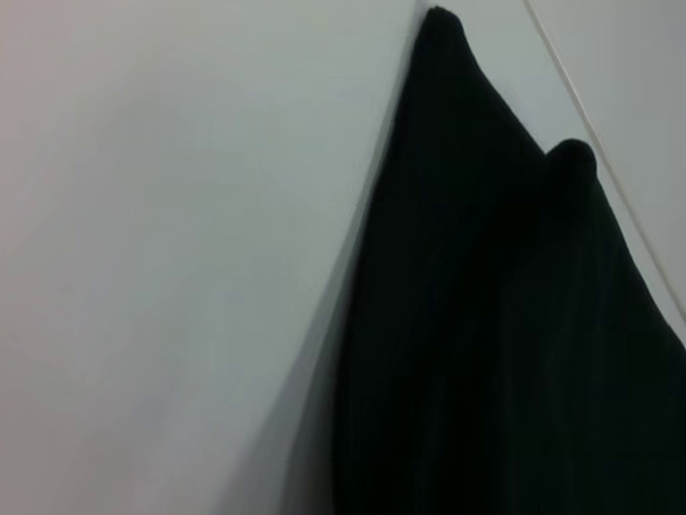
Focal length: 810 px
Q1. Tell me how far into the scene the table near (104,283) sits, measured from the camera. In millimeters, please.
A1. Roughly 162mm

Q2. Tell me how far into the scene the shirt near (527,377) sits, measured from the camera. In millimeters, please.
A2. Roughly 258mm

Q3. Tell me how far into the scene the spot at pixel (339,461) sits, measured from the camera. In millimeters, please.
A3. Roughly 207mm

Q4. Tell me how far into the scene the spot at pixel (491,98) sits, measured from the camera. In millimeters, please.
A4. Roughly 297mm

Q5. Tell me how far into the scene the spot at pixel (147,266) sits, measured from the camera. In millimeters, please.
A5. Roughly 171mm

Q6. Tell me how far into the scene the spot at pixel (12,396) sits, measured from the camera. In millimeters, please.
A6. Roughly 144mm

